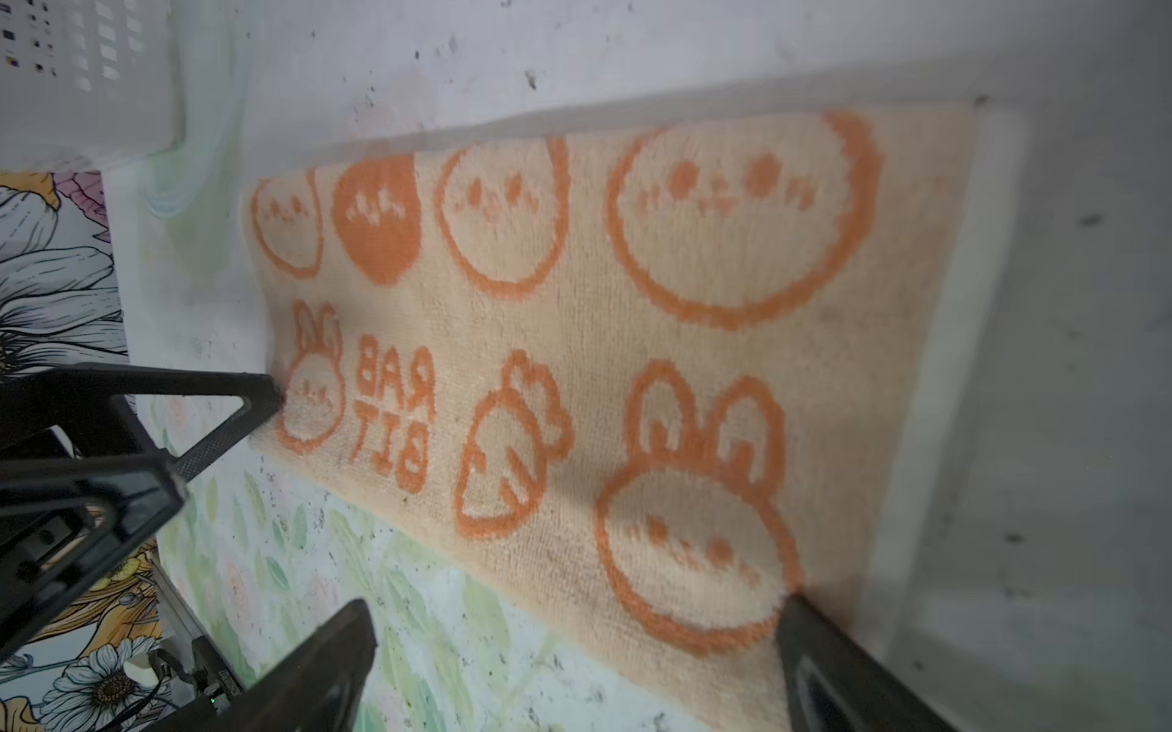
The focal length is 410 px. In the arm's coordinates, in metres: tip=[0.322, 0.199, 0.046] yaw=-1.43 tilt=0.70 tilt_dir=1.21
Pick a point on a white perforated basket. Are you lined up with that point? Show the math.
White perforated basket: at (87, 57)
Spot straight below the gripper: (627, 566)
Offset right in the picture ≈ -0.337 m
Offset up in the picture ≈ 0.207 m
Picture right, in the arm's axes = (cos(yaw), sin(yaw)) = (cos(-1.43), sin(-1.43)) = (0.140, -0.990)
Picture up, in the arm's axes = (-sin(yaw), cos(yaw)) = (0.990, 0.140)
Move = offset right × picture right + offset up × picture up = -0.337 × (0.140, -0.990) + 0.207 × (0.990, 0.140) = (0.158, 0.363) m
Goal = tip + move = (0.322, 0.199) + (0.158, 0.363) = (0.480, 0.562) m
Length of the move = √(0.158² + 0.363²) = 0.396 m
Lined up (within 0.02 m)? 0.396 ≥ 0.02, so no
